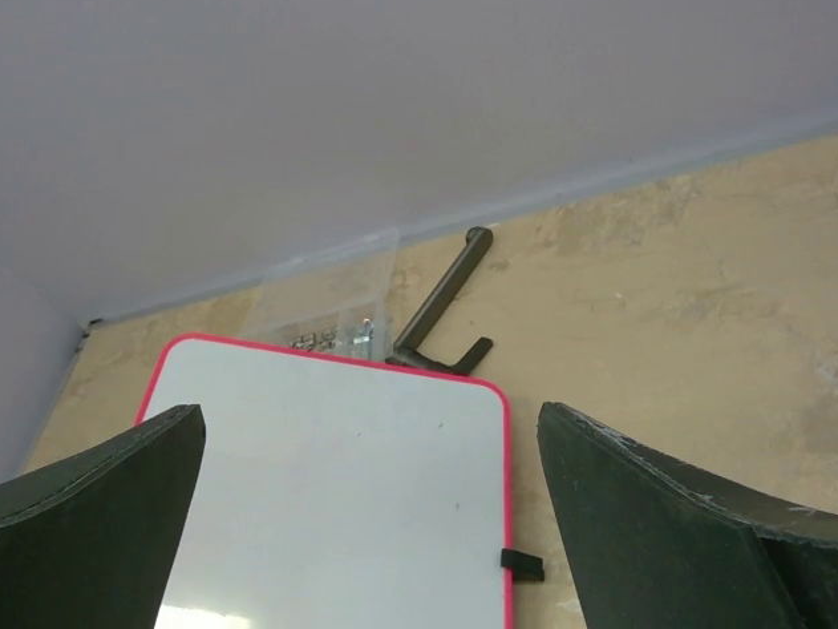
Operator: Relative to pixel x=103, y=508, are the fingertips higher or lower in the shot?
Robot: Higher
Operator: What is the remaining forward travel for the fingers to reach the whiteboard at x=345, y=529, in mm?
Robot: 102 millimeters
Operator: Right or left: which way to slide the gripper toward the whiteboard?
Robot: Left
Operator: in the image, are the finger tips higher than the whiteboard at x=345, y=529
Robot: Yes
